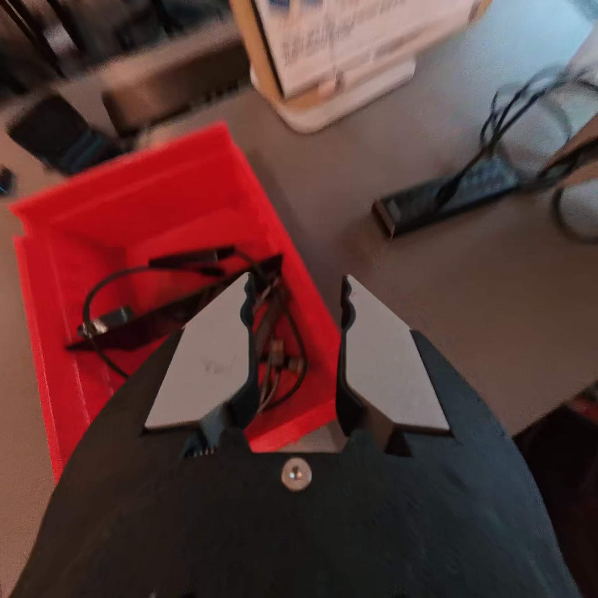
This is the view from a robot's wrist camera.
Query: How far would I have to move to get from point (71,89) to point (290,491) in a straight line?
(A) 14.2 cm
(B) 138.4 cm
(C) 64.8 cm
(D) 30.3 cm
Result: (C)
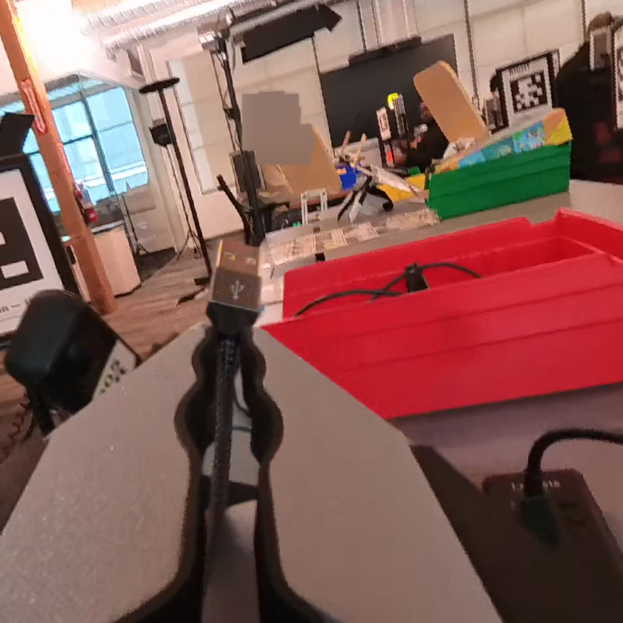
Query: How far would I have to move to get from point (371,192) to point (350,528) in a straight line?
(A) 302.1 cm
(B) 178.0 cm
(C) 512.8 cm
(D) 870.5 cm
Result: (B)
